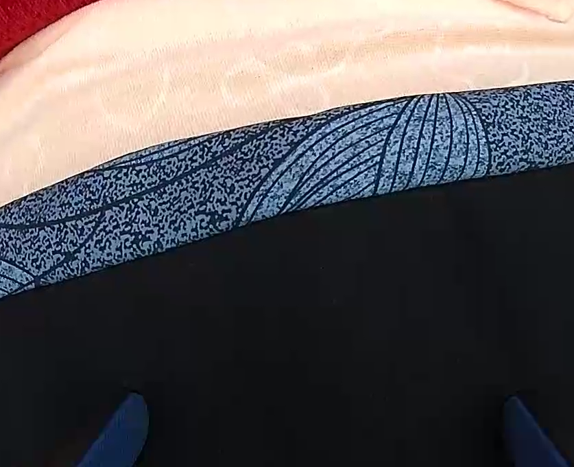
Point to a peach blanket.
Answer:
[195,77]

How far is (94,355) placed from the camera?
0.394 feet

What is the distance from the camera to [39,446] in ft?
0.36

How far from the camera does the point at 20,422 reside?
0.11 meters

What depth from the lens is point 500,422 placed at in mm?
101

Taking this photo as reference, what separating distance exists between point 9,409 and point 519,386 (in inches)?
6.62

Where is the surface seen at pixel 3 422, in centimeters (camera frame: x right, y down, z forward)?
(-10.2, 6.3, 11.3)

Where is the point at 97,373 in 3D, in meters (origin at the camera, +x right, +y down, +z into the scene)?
(-0.060, 0.042, 0.118)

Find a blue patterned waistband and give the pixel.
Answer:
(250, 187)

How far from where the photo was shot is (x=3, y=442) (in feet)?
0.36

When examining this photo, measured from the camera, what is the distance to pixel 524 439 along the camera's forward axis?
0.277 ft

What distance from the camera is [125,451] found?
9.5cm

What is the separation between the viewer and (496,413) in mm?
103

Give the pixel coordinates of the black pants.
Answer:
(319, 324)
